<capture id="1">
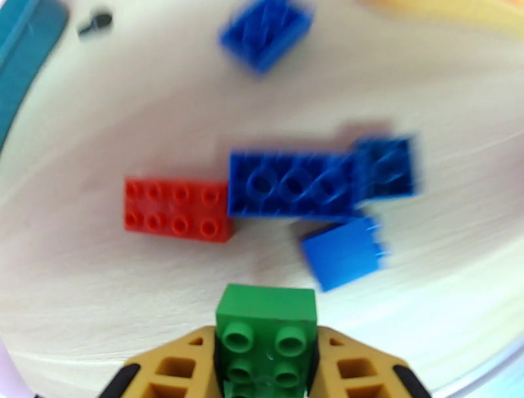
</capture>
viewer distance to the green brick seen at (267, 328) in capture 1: 76mm.
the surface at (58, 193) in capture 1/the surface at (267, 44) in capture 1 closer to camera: The surface at (267, 44) in capture 1.
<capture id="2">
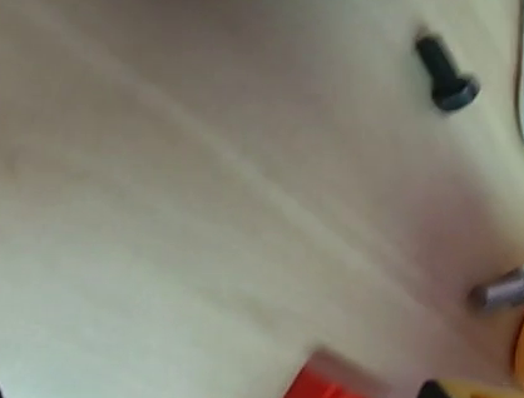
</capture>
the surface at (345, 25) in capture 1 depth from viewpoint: 142mm.
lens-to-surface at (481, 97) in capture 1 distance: 134mm.
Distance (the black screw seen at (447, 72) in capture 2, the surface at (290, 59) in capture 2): 81mm.
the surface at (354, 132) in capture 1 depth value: 147mm.
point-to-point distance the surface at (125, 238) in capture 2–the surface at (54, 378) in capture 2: 52mm.
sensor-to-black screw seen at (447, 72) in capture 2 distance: 220mm.
